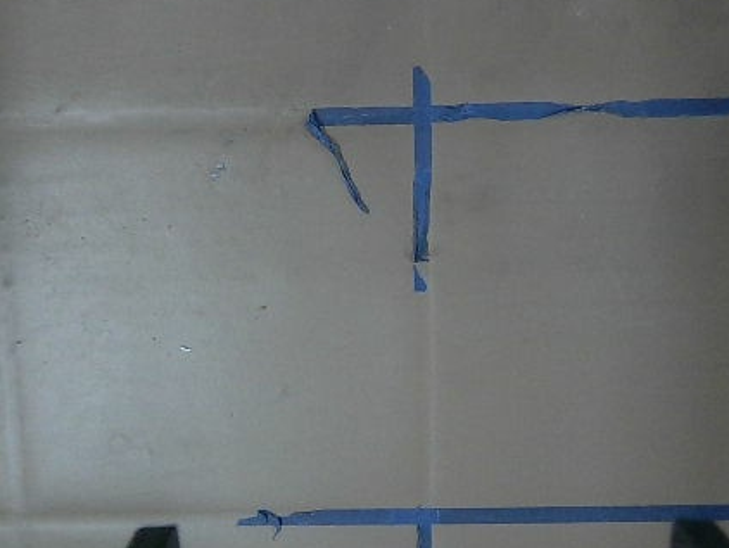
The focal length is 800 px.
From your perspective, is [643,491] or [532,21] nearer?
[532,21]

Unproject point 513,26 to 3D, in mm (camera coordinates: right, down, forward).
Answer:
(84, -139, 449)

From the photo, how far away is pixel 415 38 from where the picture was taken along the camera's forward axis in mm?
450

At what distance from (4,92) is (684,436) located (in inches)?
17.61

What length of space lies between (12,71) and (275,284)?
19.3 cm

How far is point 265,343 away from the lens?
1.571 ft

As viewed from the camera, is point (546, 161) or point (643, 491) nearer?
point (546, 161)

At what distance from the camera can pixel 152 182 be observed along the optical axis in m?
0.465

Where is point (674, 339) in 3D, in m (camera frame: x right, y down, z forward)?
(0.183, 0.039, 0.475)

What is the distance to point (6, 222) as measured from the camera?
1.540 feet

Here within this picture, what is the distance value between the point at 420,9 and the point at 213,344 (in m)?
0.228

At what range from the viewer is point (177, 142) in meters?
0.461

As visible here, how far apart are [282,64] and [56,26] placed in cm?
13.0

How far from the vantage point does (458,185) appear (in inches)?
18.22

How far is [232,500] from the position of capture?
1.623 ft

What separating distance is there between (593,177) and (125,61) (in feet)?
0.905

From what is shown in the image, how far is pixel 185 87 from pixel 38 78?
0.277 feet

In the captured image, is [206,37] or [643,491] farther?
[643,491]

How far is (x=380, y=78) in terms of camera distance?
454 millimetres

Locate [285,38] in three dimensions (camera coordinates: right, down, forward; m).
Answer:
(-0.045, -0.133, 0.451)

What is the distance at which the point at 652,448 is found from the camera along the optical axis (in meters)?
0.486
